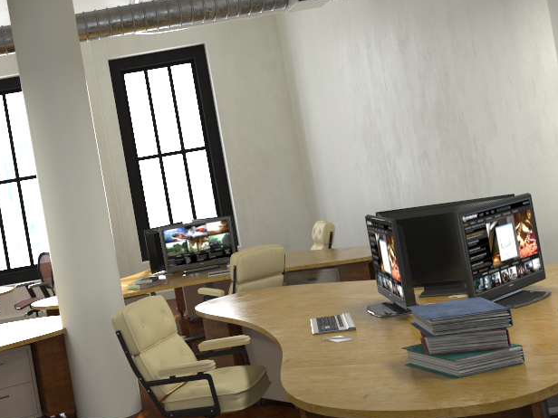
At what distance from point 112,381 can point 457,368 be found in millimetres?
3348

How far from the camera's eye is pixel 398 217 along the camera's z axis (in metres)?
5.46

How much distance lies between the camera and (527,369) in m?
3.41

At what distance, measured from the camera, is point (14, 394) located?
5.99 m

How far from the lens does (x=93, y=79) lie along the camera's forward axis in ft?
40.2

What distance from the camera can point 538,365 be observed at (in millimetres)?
3457

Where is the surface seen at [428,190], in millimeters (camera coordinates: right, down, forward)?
(1494, -197, 9047)

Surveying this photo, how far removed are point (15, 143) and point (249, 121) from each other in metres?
8.07

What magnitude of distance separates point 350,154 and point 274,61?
112 inches

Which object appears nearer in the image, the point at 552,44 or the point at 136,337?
the point at 136,337

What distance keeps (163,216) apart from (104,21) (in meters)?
12.4

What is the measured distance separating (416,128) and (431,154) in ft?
1.26

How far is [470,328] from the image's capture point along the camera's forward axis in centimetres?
348

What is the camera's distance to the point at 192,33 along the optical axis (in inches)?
507

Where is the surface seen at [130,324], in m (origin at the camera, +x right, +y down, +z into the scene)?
(-0.84, 0.67, 4.63)

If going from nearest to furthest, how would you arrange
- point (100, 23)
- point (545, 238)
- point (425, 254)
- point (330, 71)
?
point (425, 254) → point (545, 238) → point (100, 23) → point (330, 71)

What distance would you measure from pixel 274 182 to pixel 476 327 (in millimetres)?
9778

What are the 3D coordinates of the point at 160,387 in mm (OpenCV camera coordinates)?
(-664, 1026, 4598)

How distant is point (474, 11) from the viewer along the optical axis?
7.53 metres

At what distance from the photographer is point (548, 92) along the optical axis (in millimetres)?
6749

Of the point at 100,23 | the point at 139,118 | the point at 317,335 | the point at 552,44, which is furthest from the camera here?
the point at 139,118

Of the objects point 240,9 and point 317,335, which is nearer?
point 317,335

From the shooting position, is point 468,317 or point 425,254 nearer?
point 468,317
